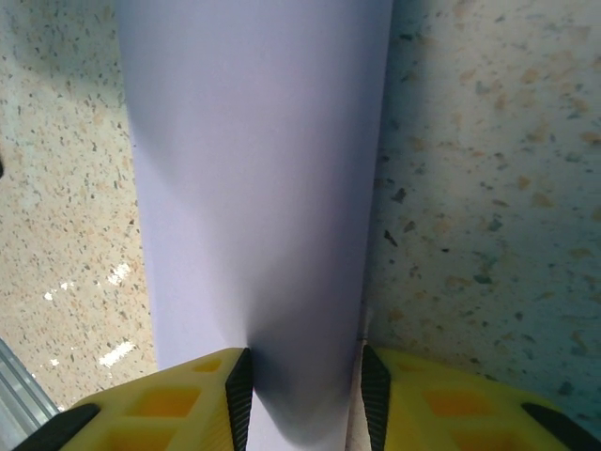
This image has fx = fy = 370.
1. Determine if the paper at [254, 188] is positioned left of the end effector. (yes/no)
Yes.
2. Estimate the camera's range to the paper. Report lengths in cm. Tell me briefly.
Roughly 8.8 cm from the viewpoint.
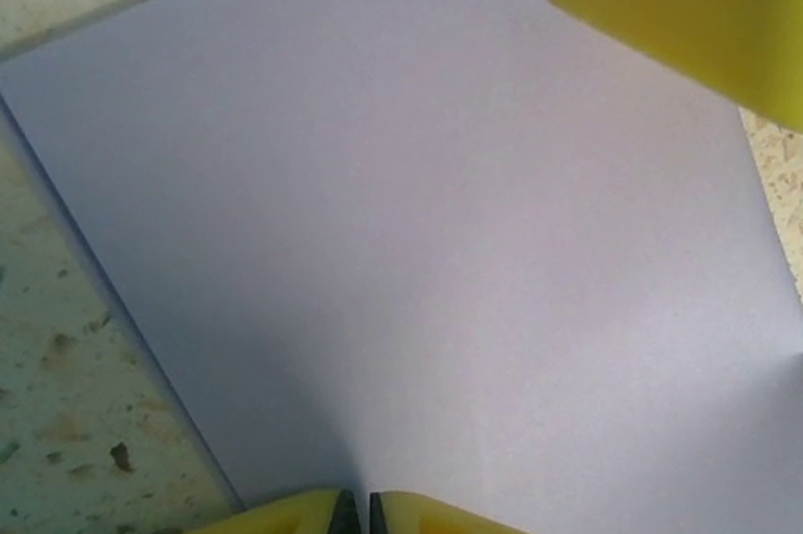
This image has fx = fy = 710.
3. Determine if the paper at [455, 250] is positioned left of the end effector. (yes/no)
No.
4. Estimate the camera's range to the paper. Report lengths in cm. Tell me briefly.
Roughly 9.4 cm from the viewpoint.
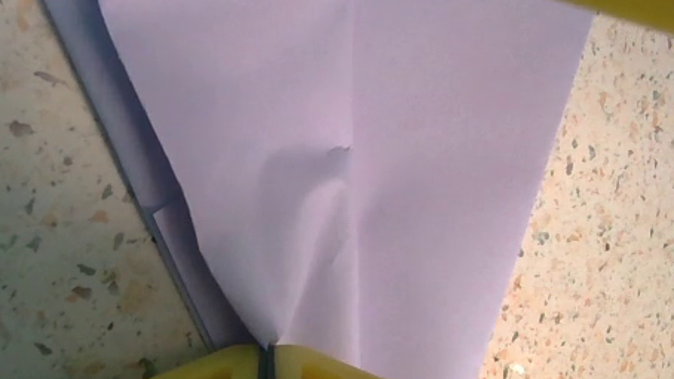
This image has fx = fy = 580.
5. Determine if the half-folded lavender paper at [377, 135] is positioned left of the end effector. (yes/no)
No.
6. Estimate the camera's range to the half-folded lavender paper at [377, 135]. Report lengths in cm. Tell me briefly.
Roughly 10.6 cm from the viewpoint.
